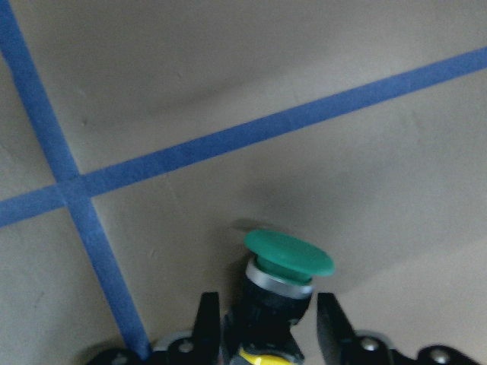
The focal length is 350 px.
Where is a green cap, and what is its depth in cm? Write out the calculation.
Location: (290, 258)
Opposite edges: (244, 241), (330, 275)
Apparent span = √((330 − 244)² + (275 − 241)²) = 92 px
Physical span ≈ 3.6 cm
Distance from the camera = focal length × physical span ÷ apparent span = 350 × 3.6 ÷ 92 = 13.7 cm
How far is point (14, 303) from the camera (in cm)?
14.7
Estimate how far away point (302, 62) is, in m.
0.158
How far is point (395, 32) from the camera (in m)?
0.165
